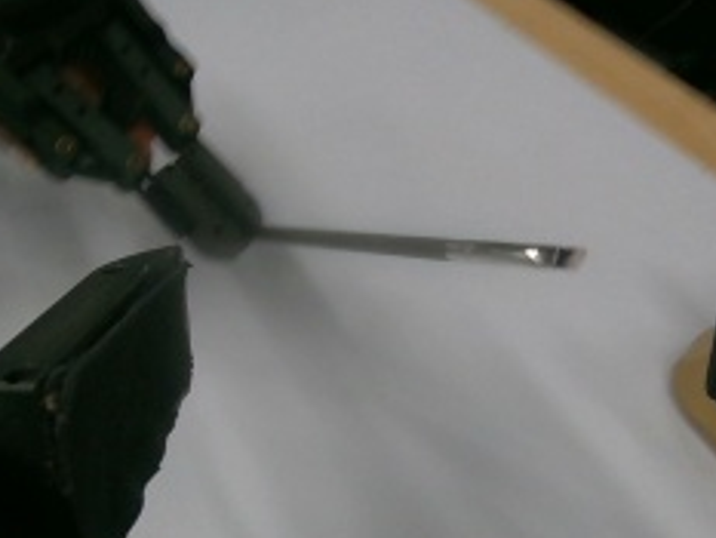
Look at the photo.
point (649, 296) z distance from camera = 0.354 metres.
point (106, 367) camera range = 0.071 metres.
point (16, 133) camera range = 0.223 metres.
viewer distance to point (35, 124) = 0.218 metres.
